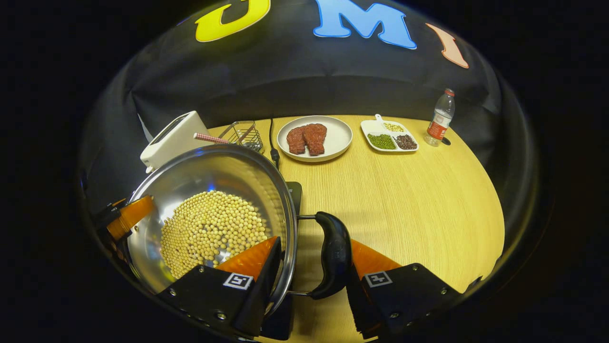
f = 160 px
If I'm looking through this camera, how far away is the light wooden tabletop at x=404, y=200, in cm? Close to 26.8cm.
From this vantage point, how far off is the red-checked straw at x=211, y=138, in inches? Roughly 10.6in from the viewpoint.
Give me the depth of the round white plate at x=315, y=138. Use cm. Maybe 39.6cm.
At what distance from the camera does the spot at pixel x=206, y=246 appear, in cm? Roughly 14.9cm from the viewpoint.
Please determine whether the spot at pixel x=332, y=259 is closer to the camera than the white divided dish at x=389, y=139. yes
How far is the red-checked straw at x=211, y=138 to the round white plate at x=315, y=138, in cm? 25.7cm or so.
